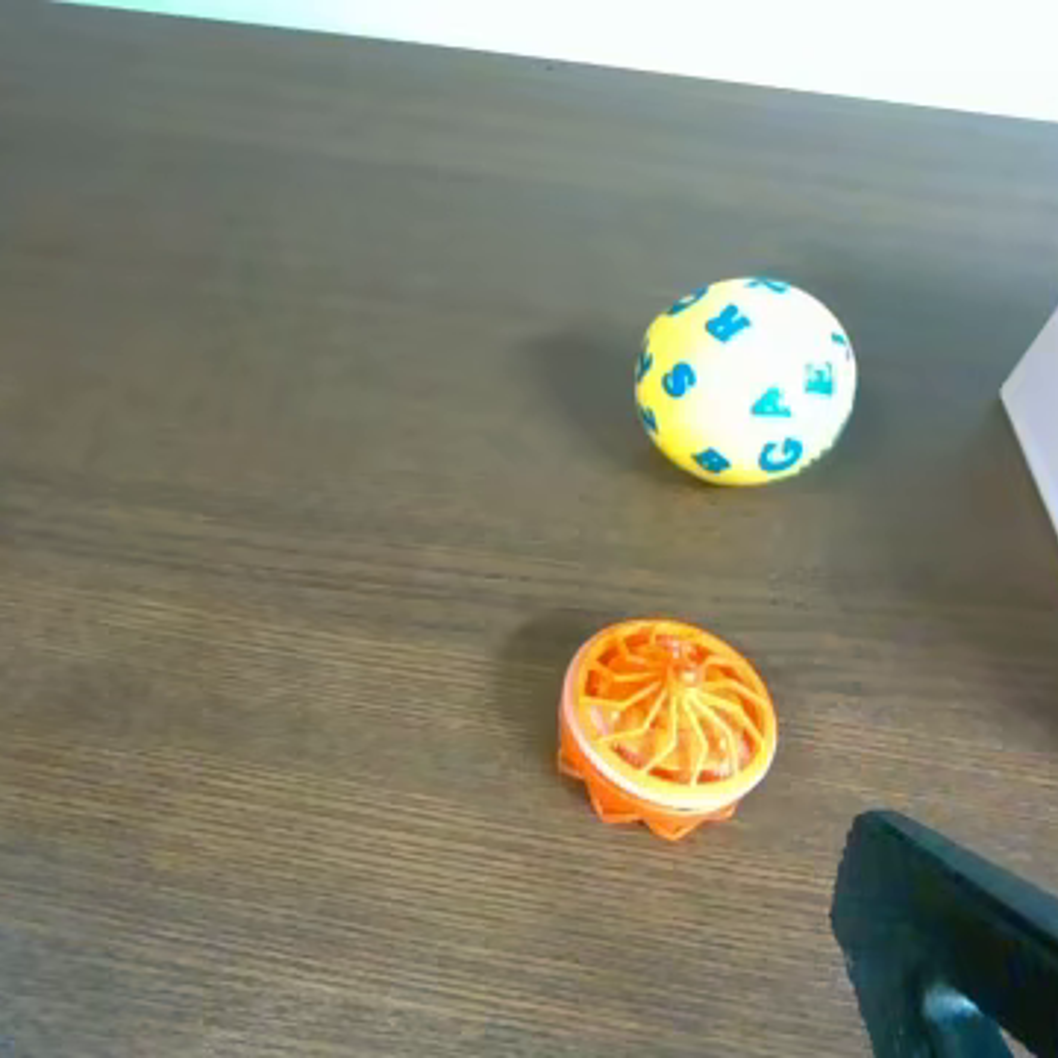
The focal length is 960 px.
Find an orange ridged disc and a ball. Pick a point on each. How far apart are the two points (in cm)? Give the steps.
Orange ridged disc: pixel (668, 715), depth ≈ 22.9 cm
Ball: pixel (747, 357), depth ≈ 27.6 cm
Gap in the image plane ≈ 10.2 cm
Depth gap = 27.6 - 22.9 = 4.7 cm
Total distance = √(gap in the image plane² + depth gap²) = √(10.2² + 4.7²) = 11.2 cm
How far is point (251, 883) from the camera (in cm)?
22.5
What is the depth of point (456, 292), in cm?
39.1
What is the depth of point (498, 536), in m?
0.303
